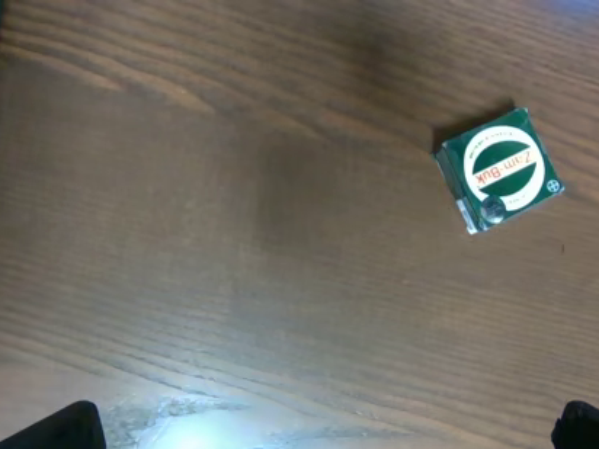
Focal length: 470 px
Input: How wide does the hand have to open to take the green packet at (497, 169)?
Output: approx. 6.6 cm
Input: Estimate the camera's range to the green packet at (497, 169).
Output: approx. 30.6 cm
